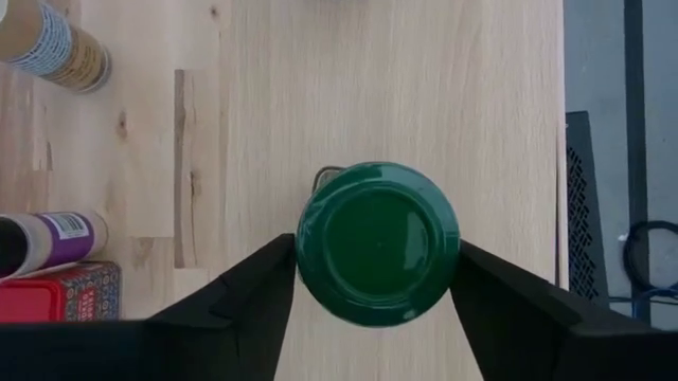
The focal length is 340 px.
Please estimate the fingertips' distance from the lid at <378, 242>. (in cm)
I estimate 2.1 centimeters.
